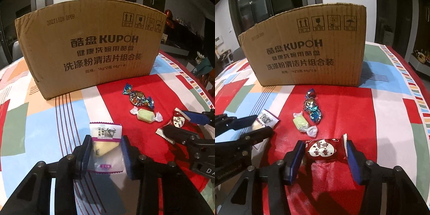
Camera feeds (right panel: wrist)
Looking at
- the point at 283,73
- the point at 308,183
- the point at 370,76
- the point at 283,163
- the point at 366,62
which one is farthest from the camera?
the point at 366,62

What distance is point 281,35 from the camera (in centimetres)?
12.6

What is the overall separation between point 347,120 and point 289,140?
0.09 meters

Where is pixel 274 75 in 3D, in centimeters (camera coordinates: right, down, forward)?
(-10.1, -7.1, 19.7)

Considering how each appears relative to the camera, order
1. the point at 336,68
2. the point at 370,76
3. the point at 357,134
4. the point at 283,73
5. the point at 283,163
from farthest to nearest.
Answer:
the point at 370,76, the point at 283,73, the point at 336,68, the point at 357,134, the point at 283,163

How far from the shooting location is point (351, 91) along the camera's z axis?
0.19 m

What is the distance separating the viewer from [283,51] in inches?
5.97

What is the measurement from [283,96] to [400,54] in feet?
10.10

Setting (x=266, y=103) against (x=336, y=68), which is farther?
(x=266, y=103)

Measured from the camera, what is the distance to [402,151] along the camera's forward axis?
10.5cm

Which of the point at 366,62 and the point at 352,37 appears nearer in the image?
the point at 352,37

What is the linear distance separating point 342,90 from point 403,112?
0.410 feet

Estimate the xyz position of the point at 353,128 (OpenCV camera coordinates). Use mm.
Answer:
(43, 30, 140)

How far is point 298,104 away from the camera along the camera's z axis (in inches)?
7.05

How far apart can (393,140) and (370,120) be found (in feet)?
0.16

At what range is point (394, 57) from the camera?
0.990 ft

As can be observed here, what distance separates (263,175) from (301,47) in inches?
6.76

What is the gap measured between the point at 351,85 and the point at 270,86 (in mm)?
187

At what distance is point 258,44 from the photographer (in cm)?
13.7

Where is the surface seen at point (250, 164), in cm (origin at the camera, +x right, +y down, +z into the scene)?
(-7.5, 5.7, 7.6)

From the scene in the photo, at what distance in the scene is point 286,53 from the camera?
6.06 inches

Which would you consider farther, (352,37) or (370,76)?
(370,76)

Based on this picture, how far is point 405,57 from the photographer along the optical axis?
167.5cm
